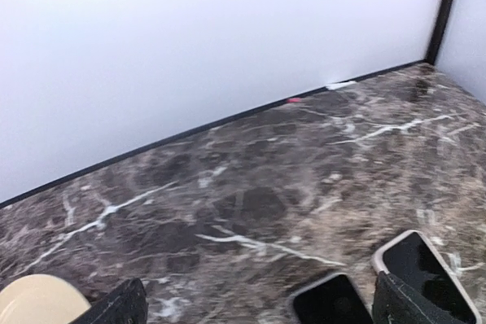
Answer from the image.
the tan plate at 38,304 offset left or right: 26.1 centimetres left.
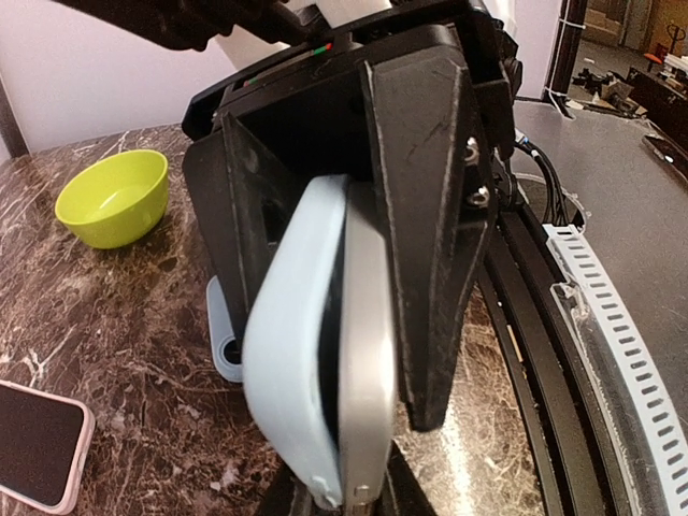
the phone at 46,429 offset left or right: 18.3 centimetres left.
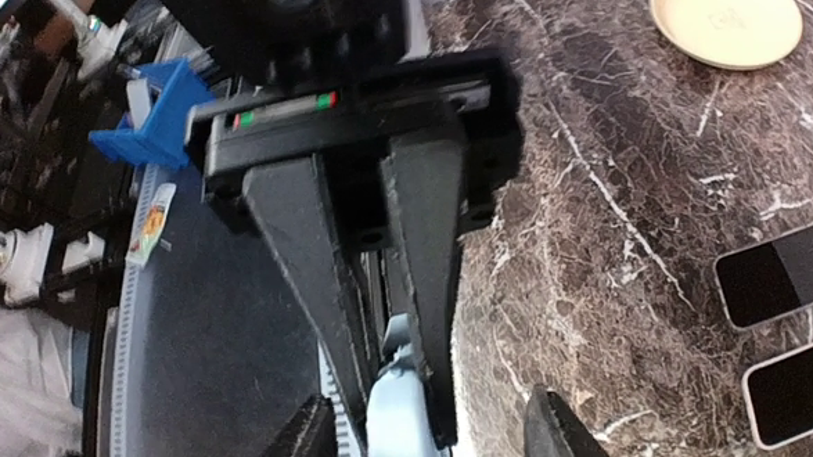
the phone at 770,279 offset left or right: 30.2 centimetres right.
